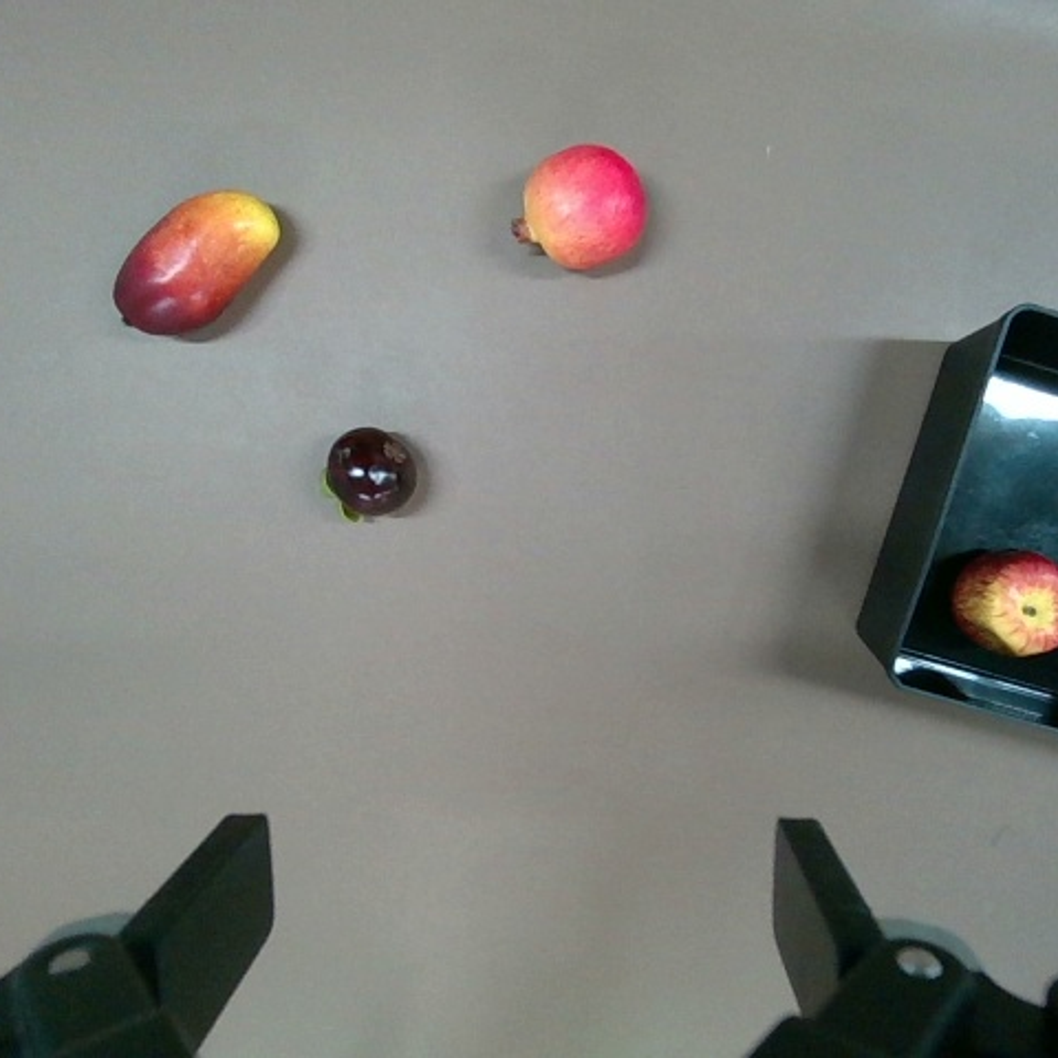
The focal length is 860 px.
Prompt: So in this shot, is the apple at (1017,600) right or left of the red-and-yellow mango-like fruit at (203,252)?
Response: right

Prompt: What horizontal direction, left or right, takes the apple to the red fruit at (585,197) in this picture?
Response: left

Prompt: In the image, should the red fruit at (585,197) move up or down to reach the apple?
Response: down

Prompt: In this photo, would you say the apple is down or up from the red-and-yellow mango-like fruit at (203,252)?
Response: down

Prompt: Does the red fruit at (585,197) measure more than 3 centimetres in width? True or false?
Response: true

